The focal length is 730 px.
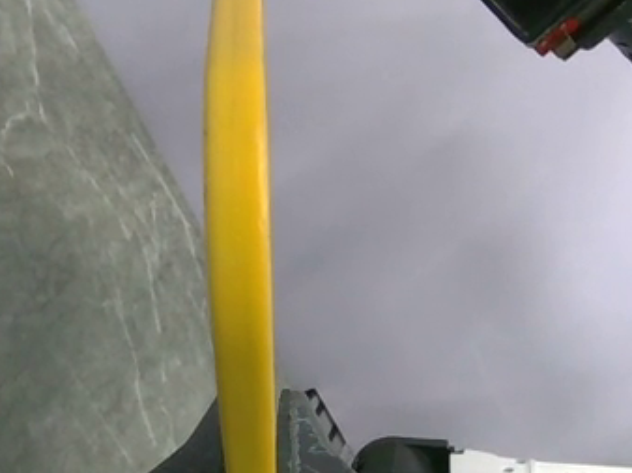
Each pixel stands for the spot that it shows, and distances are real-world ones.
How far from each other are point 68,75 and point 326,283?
31.6 cm

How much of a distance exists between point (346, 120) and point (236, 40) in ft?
2.165

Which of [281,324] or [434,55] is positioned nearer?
[434,55]

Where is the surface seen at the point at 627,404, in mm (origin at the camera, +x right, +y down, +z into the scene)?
(316, 171, 732)

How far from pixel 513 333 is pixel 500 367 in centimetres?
3.8

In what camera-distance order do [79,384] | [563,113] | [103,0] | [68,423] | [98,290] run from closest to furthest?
[68,423]
[79,384]
[98,290]
[563,113]
[103,0]

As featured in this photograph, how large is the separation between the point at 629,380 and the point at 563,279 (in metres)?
0.125

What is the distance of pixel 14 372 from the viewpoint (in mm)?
381

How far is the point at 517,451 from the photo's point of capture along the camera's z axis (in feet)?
2.486

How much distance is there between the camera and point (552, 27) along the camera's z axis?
0.324m

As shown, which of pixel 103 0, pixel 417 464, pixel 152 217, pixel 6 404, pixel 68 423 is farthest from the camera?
pixel 103 0

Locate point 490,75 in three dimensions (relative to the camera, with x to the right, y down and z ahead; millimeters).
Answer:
(163, -149, 707)

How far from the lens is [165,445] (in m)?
0.473

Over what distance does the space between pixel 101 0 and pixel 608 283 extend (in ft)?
1.876

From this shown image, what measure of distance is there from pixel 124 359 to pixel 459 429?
41.4cm

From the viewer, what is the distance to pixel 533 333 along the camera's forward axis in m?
0.736

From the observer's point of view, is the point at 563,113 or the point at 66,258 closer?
the point at 66,258

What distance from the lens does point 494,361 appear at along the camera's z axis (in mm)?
747

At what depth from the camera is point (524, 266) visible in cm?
72.8

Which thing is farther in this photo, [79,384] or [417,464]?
[417,464]

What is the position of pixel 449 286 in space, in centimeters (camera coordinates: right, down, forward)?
(13.5, 5.2, 74.3)

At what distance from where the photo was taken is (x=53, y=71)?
0.605 metres

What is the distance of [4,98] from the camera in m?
0.518
